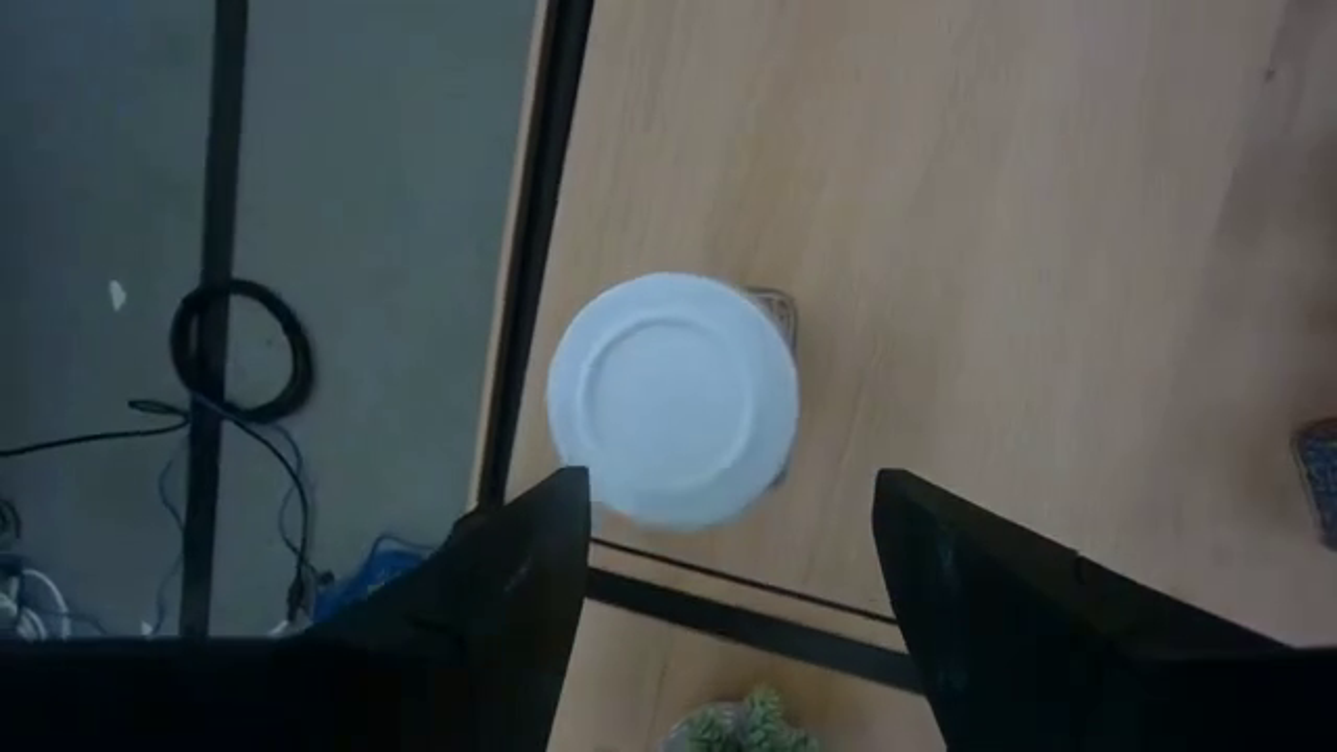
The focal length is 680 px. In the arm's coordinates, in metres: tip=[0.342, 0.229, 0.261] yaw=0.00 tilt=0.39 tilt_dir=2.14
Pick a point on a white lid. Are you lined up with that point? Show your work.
White lid: at (671, 374)
Spot straight below the gripper: (741, 493)
Gap right in the image: about -0.012 m
Gap up in the image: about 0.020 m
Image right, in the arm's axes = (cos(yaw), sin(yaw)) = (cos(0.00), sin(0.00)) = (1.000, 0.000)
Image up, in the arm's axes = (-sin(yaw), cos(yaw)) = (0.000, 1.000)
Move = gap right * image right + gap up * image up = -0.012 * (1.000, 0.000) + 0.020 * (0.000, 1.000) = (-0.012, 0.020) m
Goal = tip + move = (0.342, 0.229) + (-0.012, 0.020) = (0.330, 0.249) m
Length of the move = sqrt((-0.012)^2 + 0.020^2) = 0.023 m
Lined up (within 0.02 m)? 0.023 >= 0.02, so no
